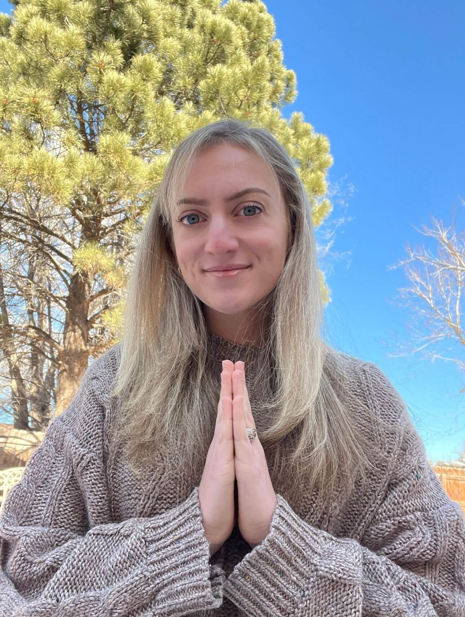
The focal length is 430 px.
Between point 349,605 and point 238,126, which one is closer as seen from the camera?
point 349,605

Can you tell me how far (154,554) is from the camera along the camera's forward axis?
65cm

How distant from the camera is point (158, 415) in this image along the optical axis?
839 millimetres

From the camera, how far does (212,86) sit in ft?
12.4

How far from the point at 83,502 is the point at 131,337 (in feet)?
1.10

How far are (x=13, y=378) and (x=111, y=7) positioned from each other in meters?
3.54

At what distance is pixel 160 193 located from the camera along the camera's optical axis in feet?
3.11

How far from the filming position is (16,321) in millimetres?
4305

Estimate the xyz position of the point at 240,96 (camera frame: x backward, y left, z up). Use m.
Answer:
(-3.87, -0.07, 1.89)

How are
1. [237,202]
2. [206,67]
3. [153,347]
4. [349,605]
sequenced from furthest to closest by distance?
1. [206,67]
2. [153,347]
3. [237,202]
4. [349,605]

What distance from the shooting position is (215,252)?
781mm

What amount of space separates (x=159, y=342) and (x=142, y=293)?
120 millimetres

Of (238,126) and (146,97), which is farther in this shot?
(146,97)

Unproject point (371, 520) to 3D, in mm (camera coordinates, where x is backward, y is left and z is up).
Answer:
(-792, -253, -386)

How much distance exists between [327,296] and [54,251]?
8.00 ft

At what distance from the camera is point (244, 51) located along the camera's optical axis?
4.53m

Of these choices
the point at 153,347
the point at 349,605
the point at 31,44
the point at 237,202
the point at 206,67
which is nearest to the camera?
the point at 349,605

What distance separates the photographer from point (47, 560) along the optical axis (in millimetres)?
713

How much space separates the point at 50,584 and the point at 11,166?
300cm

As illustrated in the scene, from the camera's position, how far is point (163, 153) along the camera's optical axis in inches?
142

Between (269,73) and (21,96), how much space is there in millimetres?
2190

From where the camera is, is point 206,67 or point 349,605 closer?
point 349,605

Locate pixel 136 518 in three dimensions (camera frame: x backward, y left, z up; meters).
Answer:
(-0.73, 0.16, -0.35)
